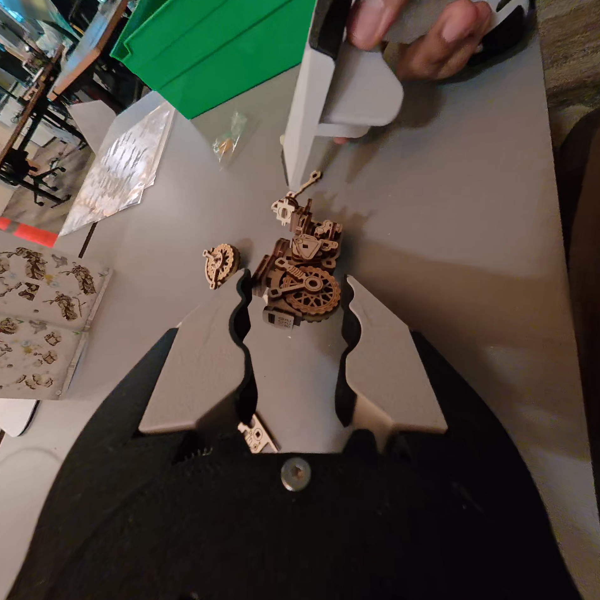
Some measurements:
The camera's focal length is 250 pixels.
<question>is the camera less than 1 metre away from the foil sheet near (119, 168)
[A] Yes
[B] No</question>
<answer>A</answer>
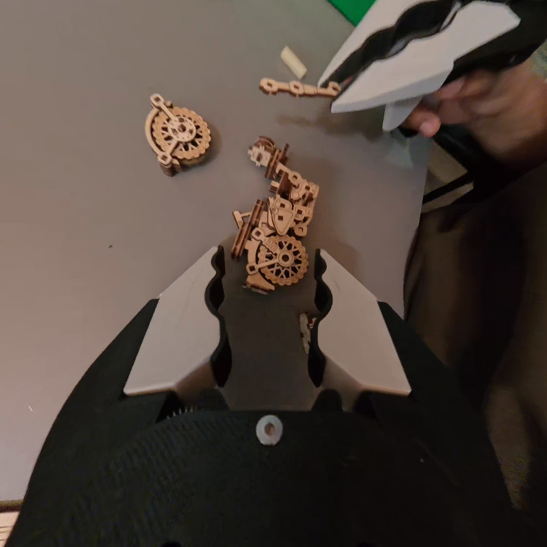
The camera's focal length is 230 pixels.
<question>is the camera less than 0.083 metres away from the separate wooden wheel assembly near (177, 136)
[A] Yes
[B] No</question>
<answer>B</answer>
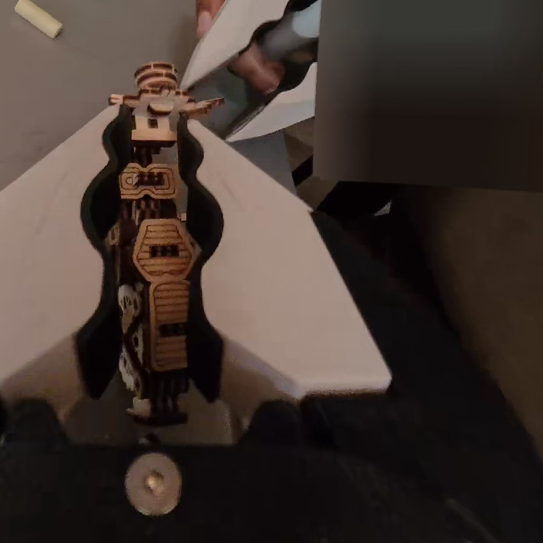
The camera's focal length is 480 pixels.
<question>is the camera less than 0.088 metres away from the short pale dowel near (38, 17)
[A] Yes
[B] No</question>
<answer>B</answer>
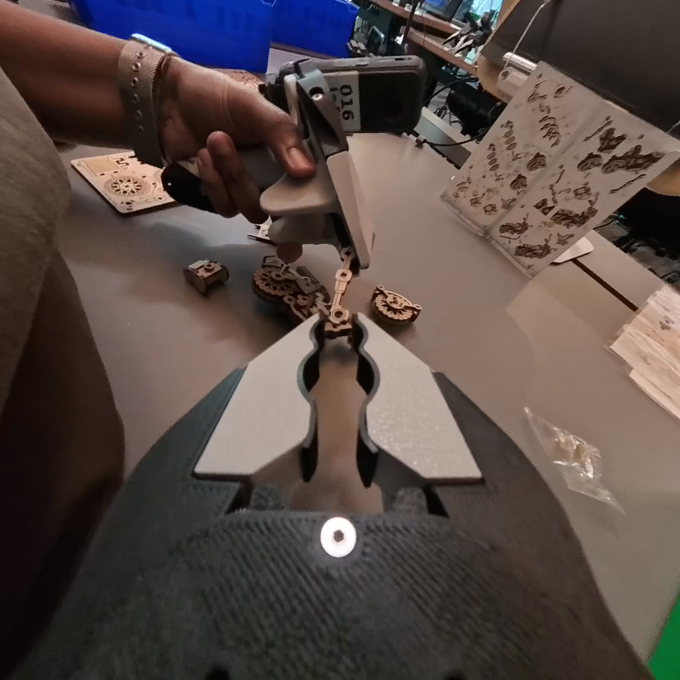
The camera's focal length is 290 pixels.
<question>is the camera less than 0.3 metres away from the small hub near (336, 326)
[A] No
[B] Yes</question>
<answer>B</answer>
